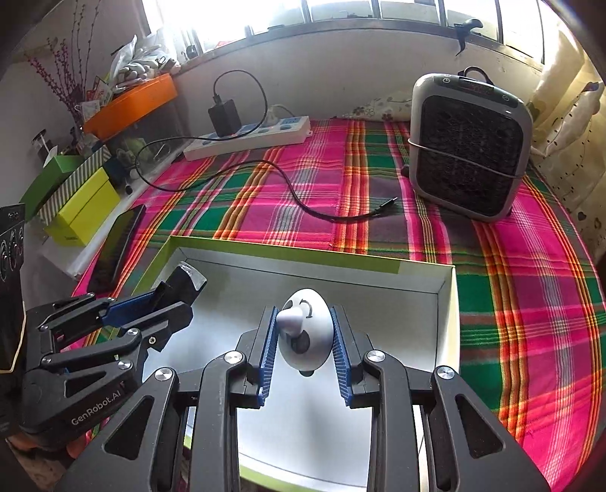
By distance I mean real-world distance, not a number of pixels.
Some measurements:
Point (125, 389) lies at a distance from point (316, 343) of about 3.6 inches.
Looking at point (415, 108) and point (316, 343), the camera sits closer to point (316, 343).
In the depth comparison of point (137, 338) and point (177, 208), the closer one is point (137, 338).
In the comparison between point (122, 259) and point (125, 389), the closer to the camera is point (125, 389).
